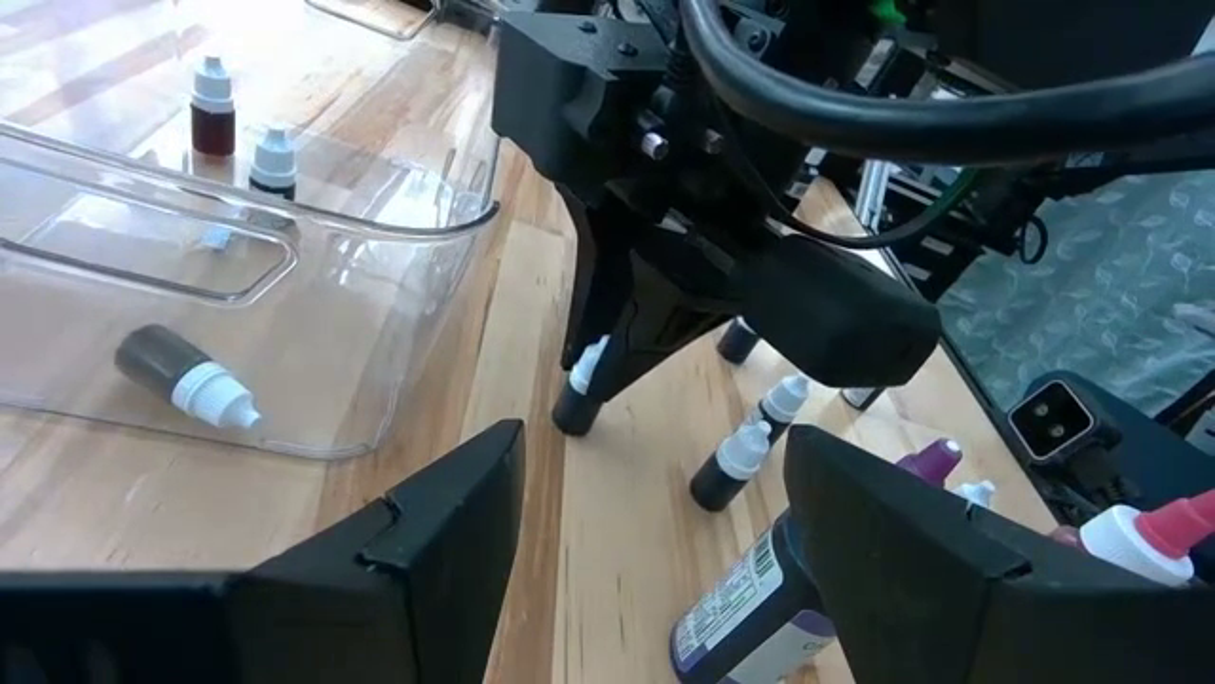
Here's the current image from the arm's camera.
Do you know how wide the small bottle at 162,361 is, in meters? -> It's about 0.019 m across.
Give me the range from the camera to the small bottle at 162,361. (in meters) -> It's about 0.194 m away.
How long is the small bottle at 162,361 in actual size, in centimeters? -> It's 4.9 cm long.
